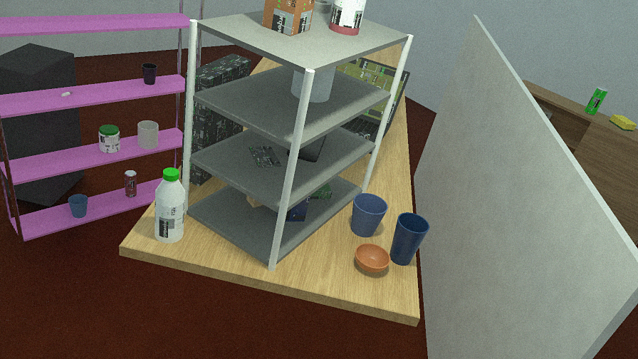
### The bowl at (372, 257) is how far from the camera, in cm? Answer in JSON.
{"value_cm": 106.0}

### Which is nearer to us in this shot, the bottle at (169, 208) or the cup at (364, 219)? Answer in JSON.
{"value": "bottle"}

### Work out how far the spot at (302, 21) is from the camera's viewpoint. Measure in cm. Answer in JSON.
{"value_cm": 89.1}

### The spot at (194, 183) and the spot at (380, 105): which of them is farther from the lens? Answer in JSON.
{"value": "spot at (380, 105)"}

### please estimate depth for the spot at (232, 225)
Measure in cm. Answer in JSON.
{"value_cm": 105.0}

### Along the viewing direction, how far away is the spot at (600, 248), in cm? Answer in JSON.
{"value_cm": 95.3}

### I'm wondering how far the bottle at (169, 208) is from the cup at (364, 219). Measure in cm. Answer in JSON.
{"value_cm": 43.1}

### Has the spot at (416, 206) got more than 200 centimeters of space between it and the camera? Answer in JSON.
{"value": true}

